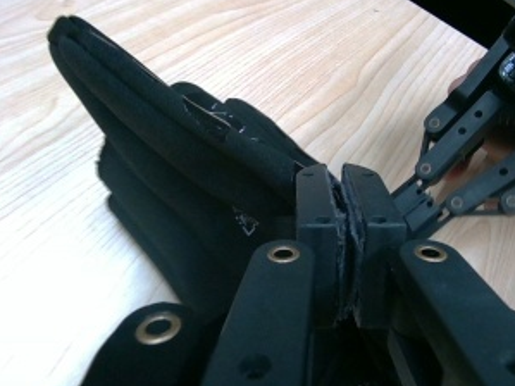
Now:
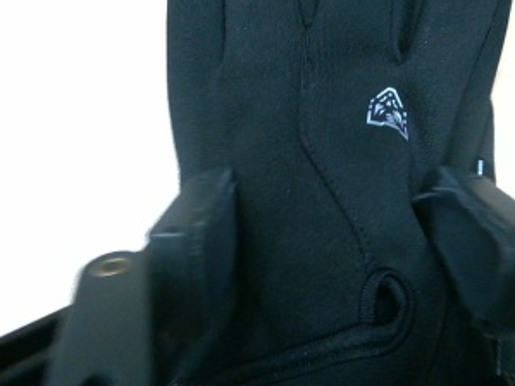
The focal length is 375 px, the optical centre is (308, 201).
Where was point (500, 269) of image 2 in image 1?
on the gripper
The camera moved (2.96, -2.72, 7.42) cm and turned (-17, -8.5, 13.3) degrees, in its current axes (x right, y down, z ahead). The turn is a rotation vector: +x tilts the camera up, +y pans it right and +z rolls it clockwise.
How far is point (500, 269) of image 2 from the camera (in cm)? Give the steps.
In image 1: it moves with the camera, so can't triangulate
Depth by eye ~ 7.1 cm
